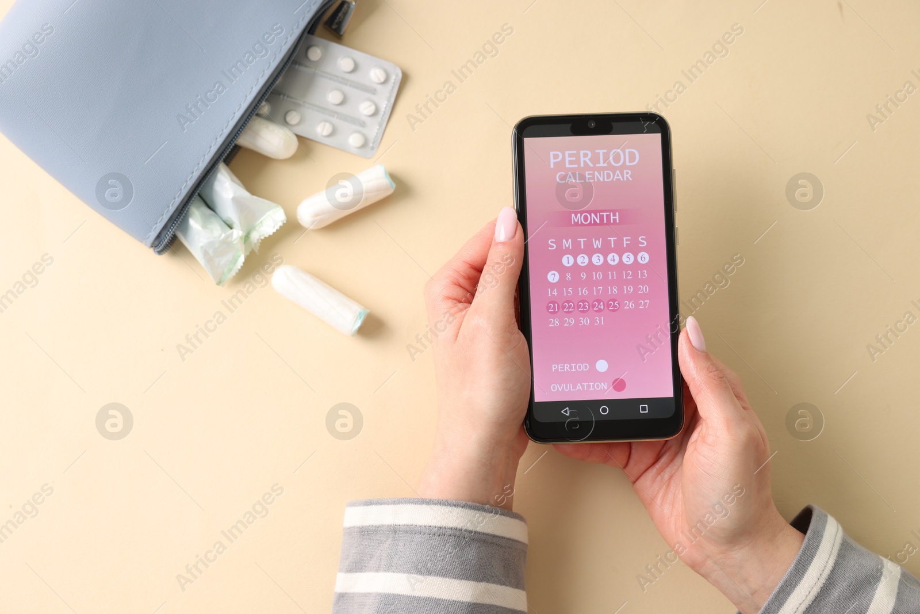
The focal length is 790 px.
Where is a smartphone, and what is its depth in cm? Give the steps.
Pixel: (599, 278)
Opposite edges: (591, 115), (607, 438)
Span in the image = sqrt((607 - 591)**2 + (438 - 115)**2) = 323 px
Physical span ~ 14.4 cm
Distance = focal length * physical span / span in the image = 790 * 14.4 / 323 = 35.2 cm
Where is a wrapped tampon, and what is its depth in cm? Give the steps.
Pixel: (319, 299)
Opposite edges: (274, 273), (361, 324)
Span in the image = sqrt((361 - 274)**2 + (324 - 273)**2) = 101 px
Physical span ~ 4.9 cm
Distance = focal length * physical span / span in the image = 790 * 4.9 / 101 = 38.3 cm
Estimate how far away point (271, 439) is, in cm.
38.7
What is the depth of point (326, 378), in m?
0.39
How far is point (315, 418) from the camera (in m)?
0.39
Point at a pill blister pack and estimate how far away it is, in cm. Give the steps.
Pixel: (336, 96)
Opposite edges: (275, 86), (391, 106)
Span in the image = sqrt((391 - 275)**2 + (106 - 86)**2) = 118 px
Physical span ~ 5.9 cm
Distance = focal length * physical span / span in the image = 790 * 5.9 / 118 = 39.5 cm
